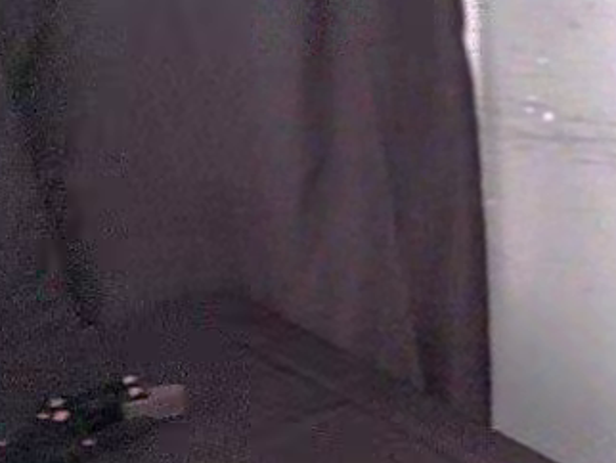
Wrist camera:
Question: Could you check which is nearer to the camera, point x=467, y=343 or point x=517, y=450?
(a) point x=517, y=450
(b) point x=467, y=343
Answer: (a) point x=517, y=450

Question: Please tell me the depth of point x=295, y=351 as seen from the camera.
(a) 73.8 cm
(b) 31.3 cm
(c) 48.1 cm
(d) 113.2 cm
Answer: (a) 73.8 cm

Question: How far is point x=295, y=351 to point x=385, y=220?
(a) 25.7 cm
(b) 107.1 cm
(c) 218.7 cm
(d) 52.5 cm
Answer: (a) 25.7 cm

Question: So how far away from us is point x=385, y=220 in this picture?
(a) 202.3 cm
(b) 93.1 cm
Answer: (b) 93.1 cm

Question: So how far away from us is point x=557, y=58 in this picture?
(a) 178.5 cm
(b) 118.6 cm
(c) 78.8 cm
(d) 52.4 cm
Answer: (c) 78.8 cm

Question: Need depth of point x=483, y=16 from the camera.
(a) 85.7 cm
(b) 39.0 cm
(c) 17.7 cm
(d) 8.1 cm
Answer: (a) 85.7 cm

